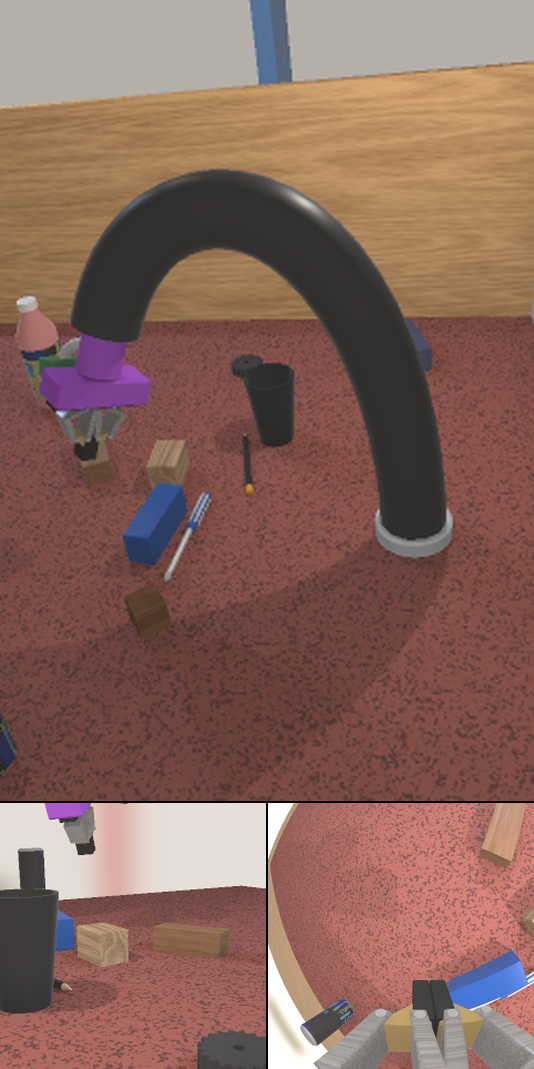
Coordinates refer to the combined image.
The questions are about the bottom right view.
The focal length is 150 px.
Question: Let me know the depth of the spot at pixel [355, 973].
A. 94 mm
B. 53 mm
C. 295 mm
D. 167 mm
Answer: C

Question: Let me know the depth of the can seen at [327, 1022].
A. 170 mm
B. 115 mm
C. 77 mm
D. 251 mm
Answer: D

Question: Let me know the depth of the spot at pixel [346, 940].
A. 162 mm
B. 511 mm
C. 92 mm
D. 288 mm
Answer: D

